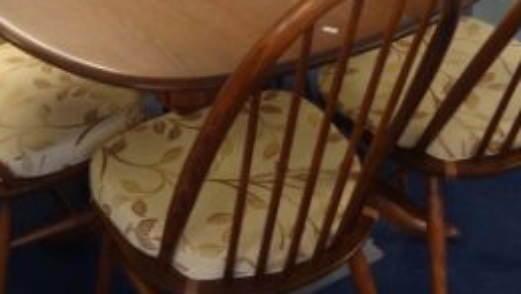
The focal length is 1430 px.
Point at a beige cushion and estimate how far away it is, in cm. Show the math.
Position in the image: (210, 224)
Edge pixels: (93, 194), (355, 178)
Size in the image = √((355 − 93)² + (194 − 178)²) = 262 px
Physical size ≈ 39.2 cm
Distance = focal length × physical size / size in the image = 1430 × 39.2 / 262 = 214.0 cm
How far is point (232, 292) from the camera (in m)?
2.036
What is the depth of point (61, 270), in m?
2.594
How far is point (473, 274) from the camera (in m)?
2.571
